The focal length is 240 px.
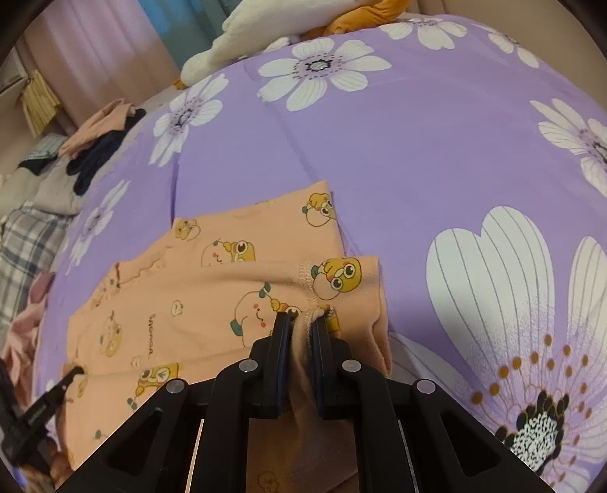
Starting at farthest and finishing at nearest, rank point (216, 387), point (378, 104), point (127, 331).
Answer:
point (378, 104)
point (127, 331)
point (216, 387)

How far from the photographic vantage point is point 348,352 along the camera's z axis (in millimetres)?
85

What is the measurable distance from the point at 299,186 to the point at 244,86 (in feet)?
1.08

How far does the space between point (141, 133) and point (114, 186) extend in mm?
159

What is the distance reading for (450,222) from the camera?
127mm

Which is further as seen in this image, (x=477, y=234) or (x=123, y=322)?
(x=123, y=322)

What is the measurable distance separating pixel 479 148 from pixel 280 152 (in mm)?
191

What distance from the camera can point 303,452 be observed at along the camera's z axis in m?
0.08

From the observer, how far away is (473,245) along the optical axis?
112 millimetres

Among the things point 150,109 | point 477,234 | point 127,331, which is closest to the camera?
point 477,234

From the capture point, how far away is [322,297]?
0.12 meters

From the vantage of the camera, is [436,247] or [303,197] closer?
[436,247]

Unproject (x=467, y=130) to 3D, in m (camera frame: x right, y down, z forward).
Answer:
(0.152, -0.111, 0.168)

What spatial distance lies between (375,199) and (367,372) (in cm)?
11.7

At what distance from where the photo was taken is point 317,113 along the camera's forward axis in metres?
0.26

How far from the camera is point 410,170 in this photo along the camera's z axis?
0.16 metres

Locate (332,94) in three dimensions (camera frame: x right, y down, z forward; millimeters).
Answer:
(39, -206, 279)

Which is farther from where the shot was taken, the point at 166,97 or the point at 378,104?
the point at 166,97

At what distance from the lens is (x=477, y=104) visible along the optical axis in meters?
0.19

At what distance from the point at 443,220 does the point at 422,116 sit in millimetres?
143

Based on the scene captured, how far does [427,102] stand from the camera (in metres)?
0.21

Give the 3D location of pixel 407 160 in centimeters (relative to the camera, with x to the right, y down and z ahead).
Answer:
(8.1, -6.9, 16.9)

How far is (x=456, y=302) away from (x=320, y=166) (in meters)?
0.15
